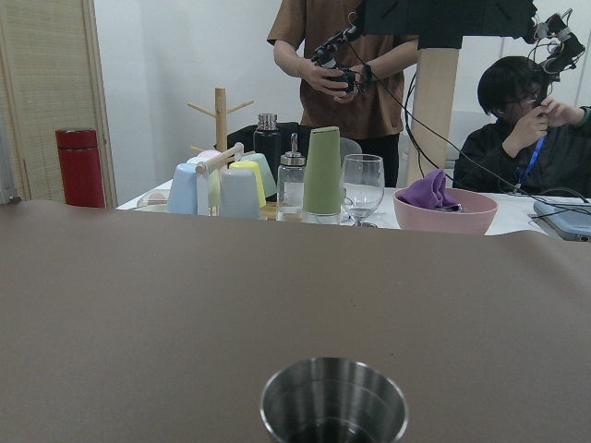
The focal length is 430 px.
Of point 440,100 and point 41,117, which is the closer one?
point 440,100

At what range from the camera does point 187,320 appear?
0.394m

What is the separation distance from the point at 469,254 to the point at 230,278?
1.019 ft

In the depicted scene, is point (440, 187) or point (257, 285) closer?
point (257, 285)

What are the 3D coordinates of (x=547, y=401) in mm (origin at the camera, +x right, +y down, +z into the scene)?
(179, 126, 305)

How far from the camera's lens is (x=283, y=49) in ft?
4.938

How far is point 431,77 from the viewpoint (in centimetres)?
112.3

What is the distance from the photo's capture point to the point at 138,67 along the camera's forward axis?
247.6cm

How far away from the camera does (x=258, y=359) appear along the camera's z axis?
34.4 centimetres

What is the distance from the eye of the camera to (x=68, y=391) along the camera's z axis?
303 millimetres

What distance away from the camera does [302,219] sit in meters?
0.793

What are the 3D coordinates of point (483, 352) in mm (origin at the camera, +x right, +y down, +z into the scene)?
(157, 107, 359)

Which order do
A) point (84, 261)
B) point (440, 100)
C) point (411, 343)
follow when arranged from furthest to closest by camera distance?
point (440, 100) > point (84, 261) > point (411, 343)

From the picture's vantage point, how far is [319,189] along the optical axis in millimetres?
751

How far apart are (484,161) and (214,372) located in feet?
4.246

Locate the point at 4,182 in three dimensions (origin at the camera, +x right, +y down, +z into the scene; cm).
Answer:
(-47.6, -6.8, 69.8)

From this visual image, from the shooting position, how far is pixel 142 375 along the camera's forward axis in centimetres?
32.3

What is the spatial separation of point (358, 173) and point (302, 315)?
33.5 centimetres

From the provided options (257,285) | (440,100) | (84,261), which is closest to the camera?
(257,285)

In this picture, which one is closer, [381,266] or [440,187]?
[381,266]

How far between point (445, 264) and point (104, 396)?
39.6 centimetres

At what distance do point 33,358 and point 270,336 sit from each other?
0.188 m

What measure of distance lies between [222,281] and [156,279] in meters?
0.072
